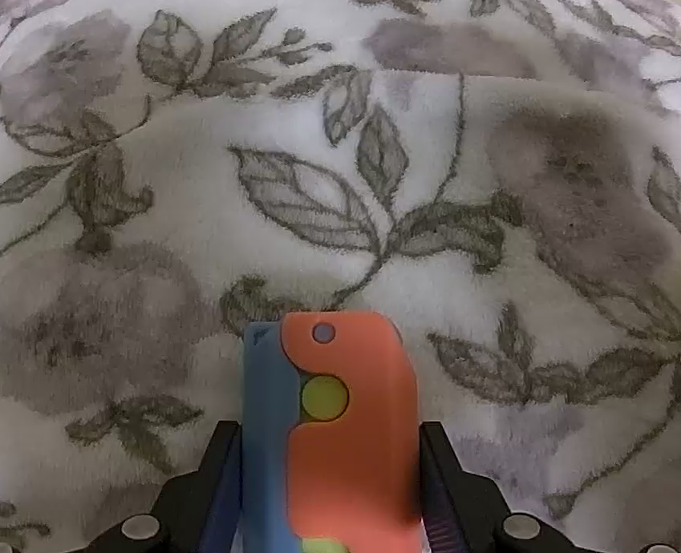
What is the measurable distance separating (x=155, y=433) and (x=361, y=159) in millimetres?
103

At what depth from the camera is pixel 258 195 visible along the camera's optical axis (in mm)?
148

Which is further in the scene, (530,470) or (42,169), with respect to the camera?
(42,169)

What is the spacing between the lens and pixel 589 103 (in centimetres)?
16.8

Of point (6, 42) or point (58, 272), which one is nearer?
point (58, 272)

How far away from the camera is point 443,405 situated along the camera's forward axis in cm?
12.8

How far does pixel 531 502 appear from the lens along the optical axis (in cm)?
11.9

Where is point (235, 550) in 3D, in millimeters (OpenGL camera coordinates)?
(-27, -70, -110)

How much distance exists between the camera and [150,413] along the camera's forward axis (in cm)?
12.2

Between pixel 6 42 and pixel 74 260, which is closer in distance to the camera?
pixel 74 260

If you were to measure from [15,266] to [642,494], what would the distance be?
0.211 m

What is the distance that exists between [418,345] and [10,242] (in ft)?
0.443

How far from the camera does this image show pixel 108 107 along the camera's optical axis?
16.0 centimetres

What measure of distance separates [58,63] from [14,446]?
0.499 ft

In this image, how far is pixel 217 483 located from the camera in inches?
3.40

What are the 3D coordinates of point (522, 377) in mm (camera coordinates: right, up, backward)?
(52, -28, -132)

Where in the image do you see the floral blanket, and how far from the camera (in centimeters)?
(87, 160), 15.1 centimeters

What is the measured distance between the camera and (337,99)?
16.3 centimetres
